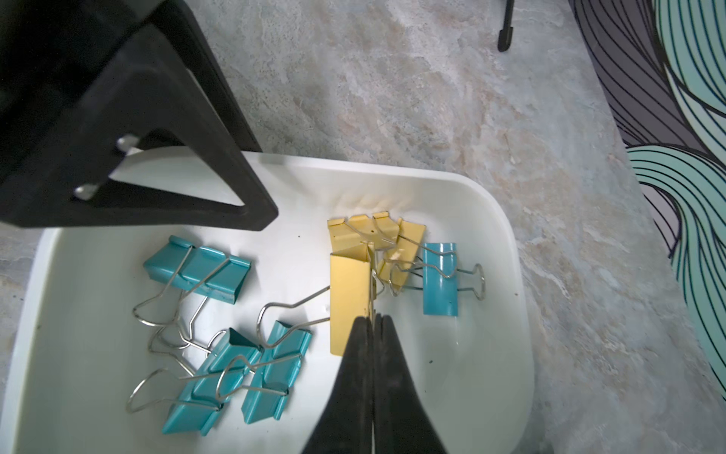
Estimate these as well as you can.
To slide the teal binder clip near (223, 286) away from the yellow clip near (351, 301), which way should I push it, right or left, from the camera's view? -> left
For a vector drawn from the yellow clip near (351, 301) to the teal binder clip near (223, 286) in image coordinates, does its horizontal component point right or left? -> left
